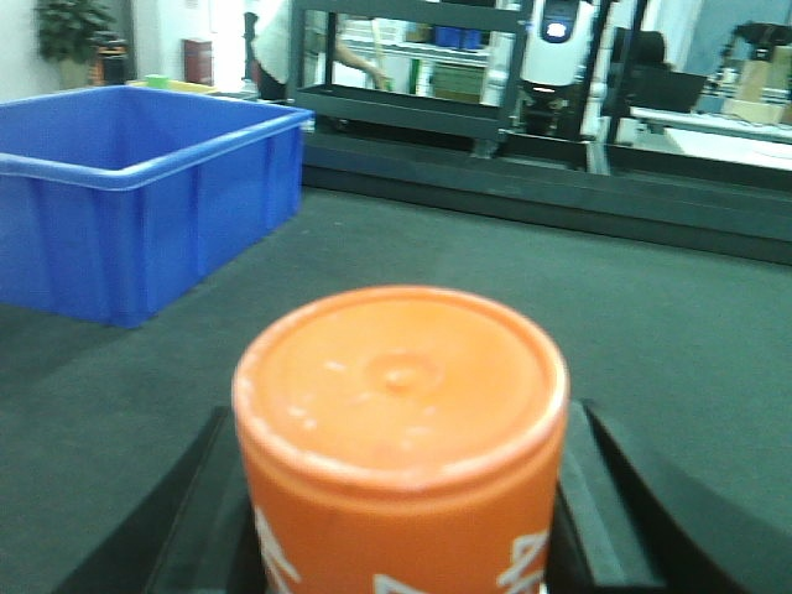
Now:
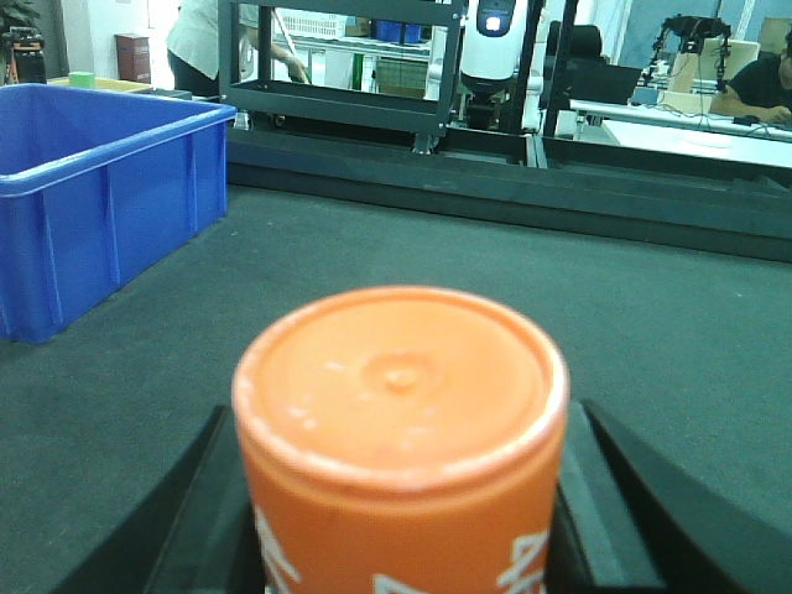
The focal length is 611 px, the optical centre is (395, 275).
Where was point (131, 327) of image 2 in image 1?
[214, 317]
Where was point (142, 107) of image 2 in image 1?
[226, 109]
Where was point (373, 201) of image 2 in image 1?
[436, 204]
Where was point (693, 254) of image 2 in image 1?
[765, 266]
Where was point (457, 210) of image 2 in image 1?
[520, 216]
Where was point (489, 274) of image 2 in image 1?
[553, 279]
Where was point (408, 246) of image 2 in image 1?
[472, 250]
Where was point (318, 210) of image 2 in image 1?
[383, 212]
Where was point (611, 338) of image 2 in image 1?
[680, 347]
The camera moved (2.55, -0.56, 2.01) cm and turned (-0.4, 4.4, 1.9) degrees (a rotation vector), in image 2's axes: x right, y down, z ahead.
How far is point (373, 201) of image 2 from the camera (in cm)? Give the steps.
Same point in image 1: (436, 204)
Lens distortion: small
Without the rotation = (436, 204) rotated by (0.4, -4.4, -1.9) degrees = (387, 199)
Disparity in x = 387 - 373 = 14 px
Pixels from centre = 387 - 395 = -8 px
Depth = (focal length · move right - pixels from centre · move ahead) / disparity = (611 · 2.55 - (-8) · 2.01) / 14 = (1558.05 - (-16.08)) / 14 = 1574.13 / 14 = 112.4 cm
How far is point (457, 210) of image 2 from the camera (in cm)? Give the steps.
Same point in image 1: (520, 216)
Lens distortion: small
Without the rotation = (520, 216) rotated by (0.4, -4.4, -1.9) degrees = (470, 209)
Disparity in x = 470 - 457 = 13 px
Pixels from centre = 470 - 395 = 75 px
Depth = (focal length · move right - pixels from centre · move ahead) / disparity = (611 · 2.55 - 75 · 2.01) / 13 = (1558.05 - 150.75) / 13 = 1407.3 / 13 = 108.3 cm
